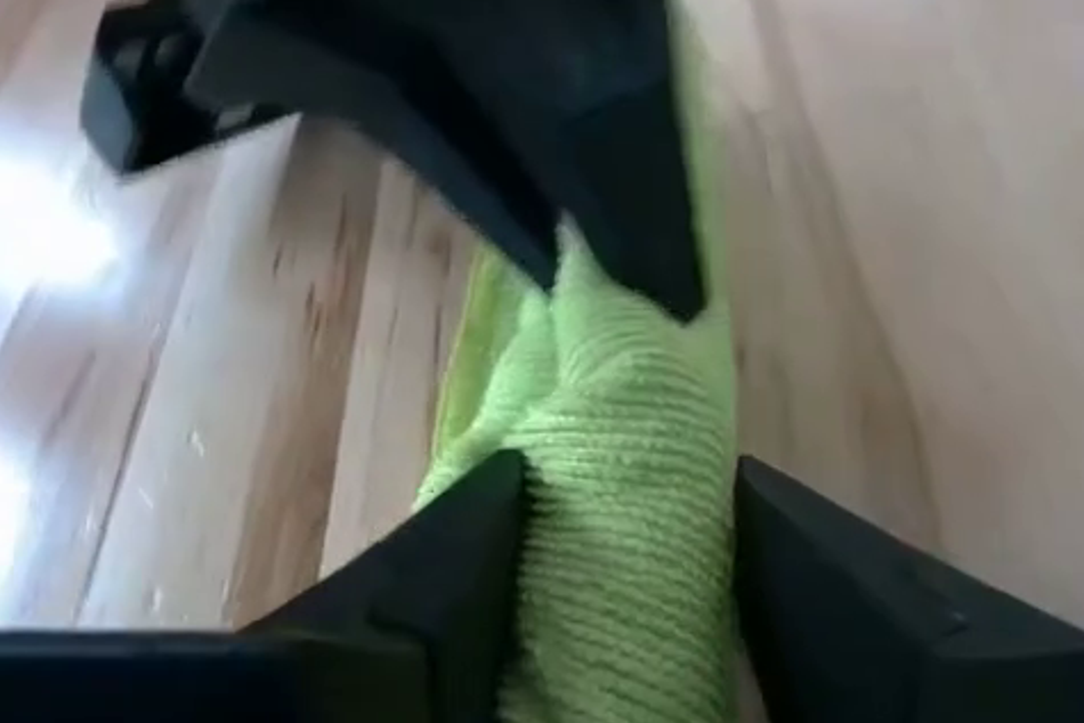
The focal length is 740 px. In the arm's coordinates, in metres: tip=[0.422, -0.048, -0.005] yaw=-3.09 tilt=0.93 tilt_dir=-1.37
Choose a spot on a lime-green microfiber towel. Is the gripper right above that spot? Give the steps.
Lime-green microfiber towel: at (589, 386)
Spot straight below the gripper: (635, 490)
Offset right in the picture ≈ -0.004 m
Offset up in the picture ≈ 0.009 m
Picture right, in the arm's axes = (cos(yaw), sin(yaw)) = (cos(-3.09), sin(-3.09)) = (-0.999, -0.052)
Picture up, in the arm's axes = (-sin(yaw), cos(yaw)) = (0.052, -0.999)
Move = offset right * picture right + offset up * picture up = -0.004 * (-0.999, -0.052) + 0.009 * (0.052, -0.999) = (0.004, -0.009) m
Target = tip + move = (0.422, -0.048) + (0.004, -0.009) = (0.426, -0.057) m
Length of the move = sqrt(0.004^2 + (-0.009)^2) = 0.010 m
Lined up (within 0.02 m)? 0.010 < 0.02, so yes
